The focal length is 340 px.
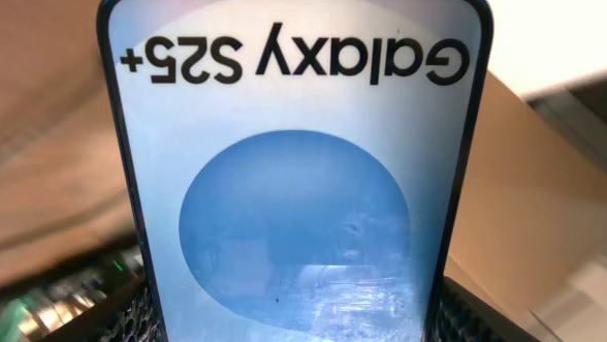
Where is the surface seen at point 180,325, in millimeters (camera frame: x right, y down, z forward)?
(-33, 42, 88)

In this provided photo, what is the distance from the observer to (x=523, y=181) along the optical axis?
85.2 cm

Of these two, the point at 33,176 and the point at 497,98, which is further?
the point at 497,98

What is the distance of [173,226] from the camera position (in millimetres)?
77

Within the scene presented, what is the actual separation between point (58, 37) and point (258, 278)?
0.200 m

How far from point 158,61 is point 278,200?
0.123 ft

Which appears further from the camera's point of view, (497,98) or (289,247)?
(497,98)

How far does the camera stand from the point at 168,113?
6.8 centimetres

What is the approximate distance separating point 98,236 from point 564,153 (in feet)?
3.315

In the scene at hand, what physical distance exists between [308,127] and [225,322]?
0.057m

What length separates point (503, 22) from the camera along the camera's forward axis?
26.32 inches

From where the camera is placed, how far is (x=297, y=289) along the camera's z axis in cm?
8.5

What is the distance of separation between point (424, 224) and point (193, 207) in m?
0.054

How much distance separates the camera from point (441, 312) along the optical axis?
8.4cm

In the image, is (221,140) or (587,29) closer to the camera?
(221,140)

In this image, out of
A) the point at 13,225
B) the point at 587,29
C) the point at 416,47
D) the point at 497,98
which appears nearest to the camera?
the point at 416,47

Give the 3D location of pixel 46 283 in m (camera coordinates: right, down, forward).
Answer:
(-0.334, 0.146, 0.424)

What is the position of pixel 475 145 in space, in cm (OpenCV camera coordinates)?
(44.7, -6.7, 87.7)

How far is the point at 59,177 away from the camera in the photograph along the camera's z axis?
0.963 feet

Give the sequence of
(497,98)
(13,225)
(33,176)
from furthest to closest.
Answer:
1. (497,98)
2. (13,225)
3. (33,176)

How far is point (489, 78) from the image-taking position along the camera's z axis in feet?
2.840

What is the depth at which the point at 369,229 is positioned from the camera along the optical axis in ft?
0.259

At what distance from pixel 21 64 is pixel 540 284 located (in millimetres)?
1070
